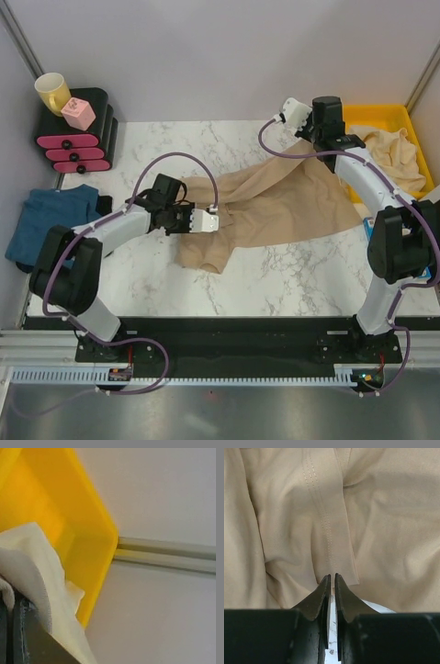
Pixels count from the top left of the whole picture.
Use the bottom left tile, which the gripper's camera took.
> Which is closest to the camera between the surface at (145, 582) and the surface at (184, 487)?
The surface at (184, 487)
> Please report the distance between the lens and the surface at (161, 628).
0.519 m
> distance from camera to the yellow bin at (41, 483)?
0.491 m
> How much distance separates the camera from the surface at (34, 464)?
0.459 m
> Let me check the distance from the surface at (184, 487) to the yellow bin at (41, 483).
0.164 m
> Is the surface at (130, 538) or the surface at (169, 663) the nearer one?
The surface at (169, 663)
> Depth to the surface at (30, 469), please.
0.469 m
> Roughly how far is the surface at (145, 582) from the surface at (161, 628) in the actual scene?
0.066 m
